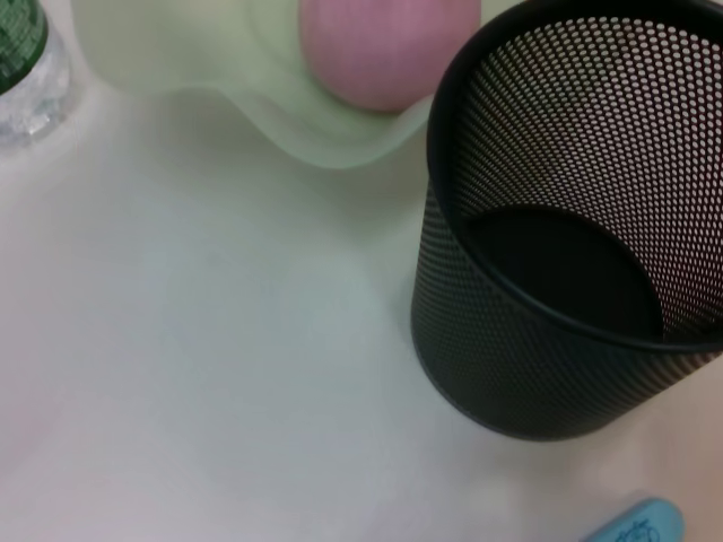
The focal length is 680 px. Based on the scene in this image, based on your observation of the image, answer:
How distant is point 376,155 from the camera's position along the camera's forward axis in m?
0.198

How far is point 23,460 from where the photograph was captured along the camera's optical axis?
214 mm

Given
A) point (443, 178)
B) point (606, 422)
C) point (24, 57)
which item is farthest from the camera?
point (24, 57)

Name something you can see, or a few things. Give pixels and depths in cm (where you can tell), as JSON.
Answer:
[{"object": "blue-handled scissors", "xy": [638, 525], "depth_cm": 19.8}, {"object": "pink peach", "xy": [384, 46], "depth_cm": 22.6}, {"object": "black mesh pen holder", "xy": [542, 283]}, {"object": "pale green fruit plate", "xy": [216, 68], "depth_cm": 27.0}, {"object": "bottle", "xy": [20, 58], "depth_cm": 22.9}]

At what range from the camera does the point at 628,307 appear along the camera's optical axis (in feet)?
0.732

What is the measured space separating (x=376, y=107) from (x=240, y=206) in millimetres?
61

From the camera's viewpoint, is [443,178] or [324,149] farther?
[324,149]

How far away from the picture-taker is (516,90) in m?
0.171

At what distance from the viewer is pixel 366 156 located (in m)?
0.198

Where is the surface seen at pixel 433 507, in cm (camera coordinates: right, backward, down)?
(1.9, -20.6, 7.0)

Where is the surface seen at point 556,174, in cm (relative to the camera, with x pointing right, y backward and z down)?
(5.9, -21.6, -3.1)

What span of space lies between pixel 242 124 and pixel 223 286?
67mm

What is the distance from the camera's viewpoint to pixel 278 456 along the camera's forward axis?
0.213 m

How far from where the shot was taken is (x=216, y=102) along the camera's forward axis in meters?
0.267

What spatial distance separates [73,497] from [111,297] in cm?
6.5

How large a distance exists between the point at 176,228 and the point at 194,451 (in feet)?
0.260

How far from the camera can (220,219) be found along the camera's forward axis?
246 millimetres

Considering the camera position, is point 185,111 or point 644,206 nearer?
point 644,206
